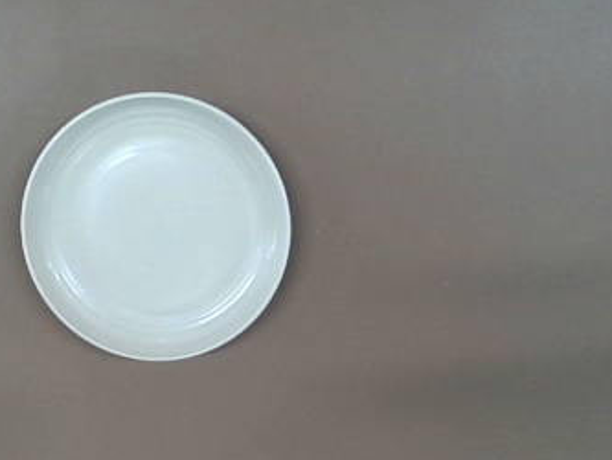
How far is the point at (11,120) located from the point at (173,254)?
1) 33.3 cm
2) 7.3 cm
3) 15.6 cm
-> 3
Work out how far the point at (173,254) is from the camera's viewpoint.
1) 53.9 cm
2) 100.3 cm
3) 15.5 cm
4) 28.9 cm
-> 1
the camera and the point at (476,13) less than 100 cm apart?
1) Yes
2) No
-> 1
Check whether the distance from the camera to the point at (206,332) exceeds 40 cm.
1) Yes
2) No
-> 1
What's the spatial distance between the point at (476,13) and the point at (206,332)?
1) 30.3 cm
2) 21.7 cm
3) 42.5 cm
4) 59.6 cm
-> 1
Say the depth of the point at (78,457).
1) 107.8 cm
2) 55.8 cm
3) 208.1 cm
-> 2
What's the depth to the point at (11,120)?
1) 51.7 cm
2) 8.8 cm
3) 28.7 cm
4) 15.9 cm
-> 1
How much distance separates the camera from the point at (408,225)?
1) 149.4 cm
2) 34.2 cm
3) 91.4 cm
4) 55.9 cm
-> 4
